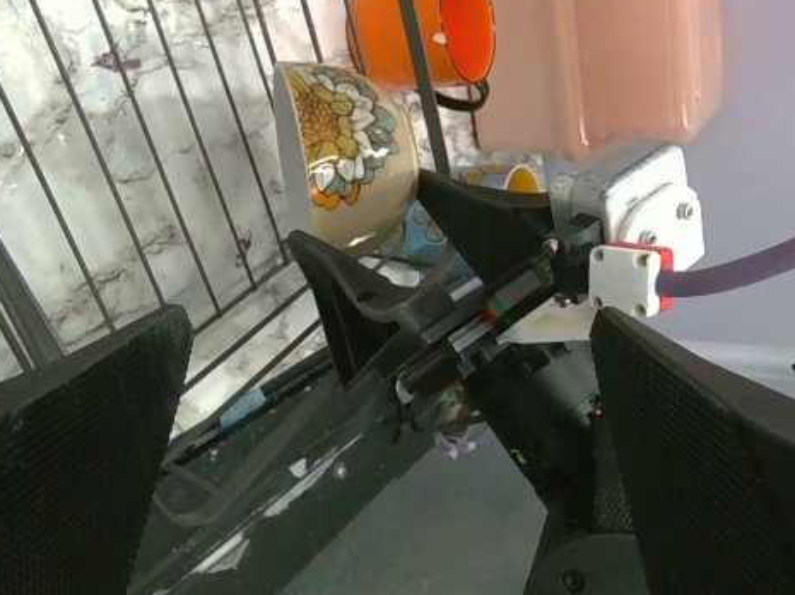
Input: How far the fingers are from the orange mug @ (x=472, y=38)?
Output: About 42 centimetres.
